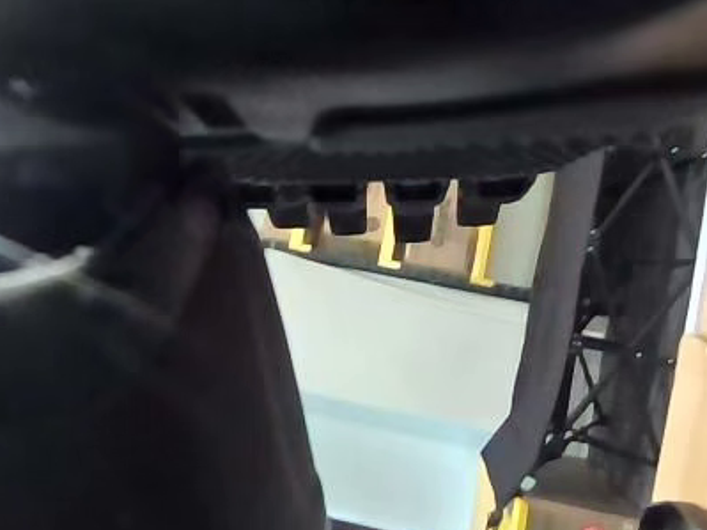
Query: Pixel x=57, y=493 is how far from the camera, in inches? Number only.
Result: 2.3
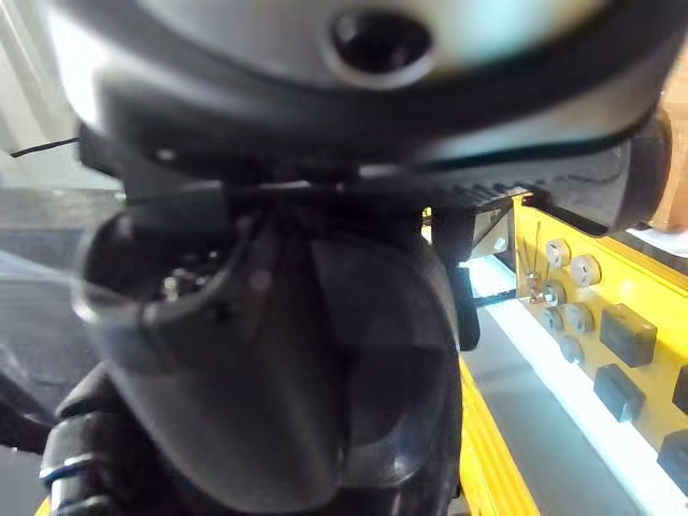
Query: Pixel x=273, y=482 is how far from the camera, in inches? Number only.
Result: 2.8
